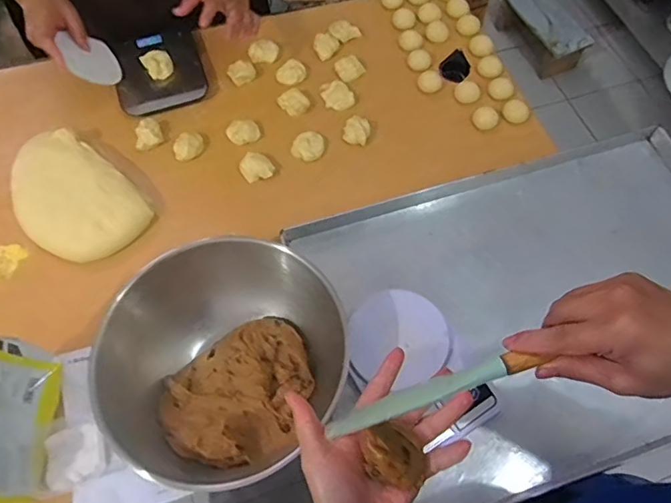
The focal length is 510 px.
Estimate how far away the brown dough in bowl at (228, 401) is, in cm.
57.3
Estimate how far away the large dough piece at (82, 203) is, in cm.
70.9
